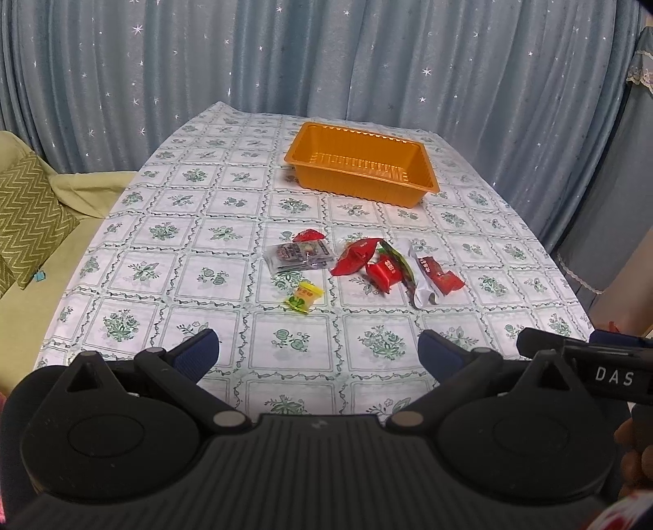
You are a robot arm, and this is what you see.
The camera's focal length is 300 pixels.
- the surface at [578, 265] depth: 1055 millimetres
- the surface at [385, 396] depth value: 277 millimetres
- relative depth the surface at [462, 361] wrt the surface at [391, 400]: -178 millimetres
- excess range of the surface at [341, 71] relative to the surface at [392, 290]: 431 millimetres
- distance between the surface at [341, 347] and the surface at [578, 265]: 1424 millimetres
